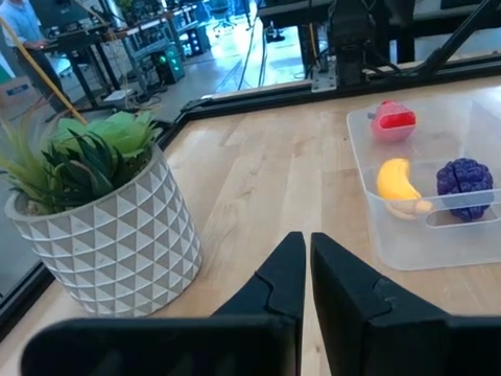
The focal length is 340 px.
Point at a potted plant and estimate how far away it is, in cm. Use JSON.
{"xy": [95, 208], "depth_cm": 25.2}
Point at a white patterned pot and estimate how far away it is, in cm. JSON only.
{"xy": [116, 249], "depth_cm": 27.3}
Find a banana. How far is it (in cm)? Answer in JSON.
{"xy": [397, 191], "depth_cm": 34.5}
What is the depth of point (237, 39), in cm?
490.4
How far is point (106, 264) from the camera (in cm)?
27.6
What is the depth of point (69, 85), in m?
3.989
